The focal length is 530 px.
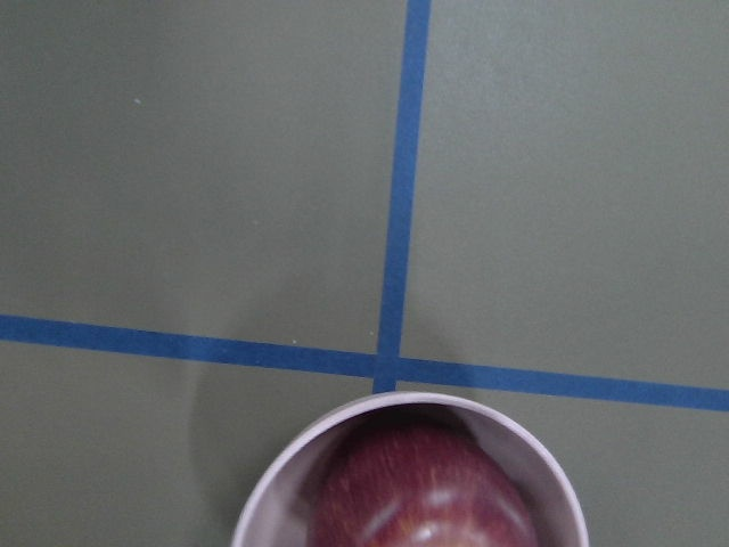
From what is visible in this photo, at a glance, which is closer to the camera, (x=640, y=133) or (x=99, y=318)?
(x=99, y=318)

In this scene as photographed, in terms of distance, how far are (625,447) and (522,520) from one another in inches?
3.66

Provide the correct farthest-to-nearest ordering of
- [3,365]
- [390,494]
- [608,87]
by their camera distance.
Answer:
[608,87] > [3,365] > [390,494]

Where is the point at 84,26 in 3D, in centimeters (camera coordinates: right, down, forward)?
(-11.3, -10.0, 21.2)

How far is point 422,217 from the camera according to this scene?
0.23 m

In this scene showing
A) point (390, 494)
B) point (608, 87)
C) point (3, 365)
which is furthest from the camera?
point (608, 87)

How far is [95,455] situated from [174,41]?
17.3 cm

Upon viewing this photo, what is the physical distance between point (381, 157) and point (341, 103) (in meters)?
0.03

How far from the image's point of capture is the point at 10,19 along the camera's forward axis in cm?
20.8

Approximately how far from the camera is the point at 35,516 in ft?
0.70

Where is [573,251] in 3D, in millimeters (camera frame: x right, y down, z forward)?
(94, -11, 239)

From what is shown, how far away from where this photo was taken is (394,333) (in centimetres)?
23.0

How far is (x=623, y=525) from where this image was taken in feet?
0.80

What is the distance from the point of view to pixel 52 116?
211 millimetres

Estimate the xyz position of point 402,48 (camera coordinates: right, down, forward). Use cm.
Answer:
(1.6, -9.8, 22.8)

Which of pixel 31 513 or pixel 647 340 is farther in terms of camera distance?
pixel 647 340

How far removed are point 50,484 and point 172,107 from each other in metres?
0.16

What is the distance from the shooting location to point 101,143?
0.21 m

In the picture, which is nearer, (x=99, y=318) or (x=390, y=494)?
(x=390, y=494)

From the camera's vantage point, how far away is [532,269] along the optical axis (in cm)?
23.7

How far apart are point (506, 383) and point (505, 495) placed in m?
0.06

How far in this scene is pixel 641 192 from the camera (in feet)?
0.80

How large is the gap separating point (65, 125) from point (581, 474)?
26.8 centimetres
